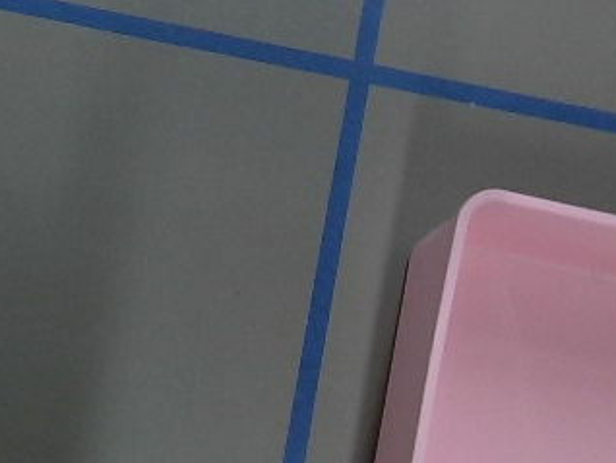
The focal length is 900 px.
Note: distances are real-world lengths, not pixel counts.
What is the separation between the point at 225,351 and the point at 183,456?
0.05 meters

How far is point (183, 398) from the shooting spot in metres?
0.42

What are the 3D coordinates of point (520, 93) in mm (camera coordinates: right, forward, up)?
(106, 456, 69)

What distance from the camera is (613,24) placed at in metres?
0.47

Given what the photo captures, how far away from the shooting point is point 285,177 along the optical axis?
1.430 feet

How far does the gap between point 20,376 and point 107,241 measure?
74 mm

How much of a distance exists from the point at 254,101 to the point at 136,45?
0.06 metres

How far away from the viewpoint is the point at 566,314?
447 millimetres

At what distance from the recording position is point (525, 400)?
0.44 meters

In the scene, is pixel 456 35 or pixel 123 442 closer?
pixel 123 442

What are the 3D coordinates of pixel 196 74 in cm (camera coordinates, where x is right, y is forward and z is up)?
(-5.5, 43.3, 7.7)

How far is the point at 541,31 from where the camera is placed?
0.46 metres

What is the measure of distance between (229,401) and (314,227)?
0.09 metres

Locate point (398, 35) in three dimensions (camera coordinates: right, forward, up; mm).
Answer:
(45, 449, 98)

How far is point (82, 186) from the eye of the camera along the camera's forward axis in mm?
422

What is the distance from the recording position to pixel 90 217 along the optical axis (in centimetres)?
42.1

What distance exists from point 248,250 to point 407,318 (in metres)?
0.08

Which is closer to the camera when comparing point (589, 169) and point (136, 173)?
point (136, 173)

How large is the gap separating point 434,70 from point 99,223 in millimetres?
182

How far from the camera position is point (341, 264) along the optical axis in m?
0.44
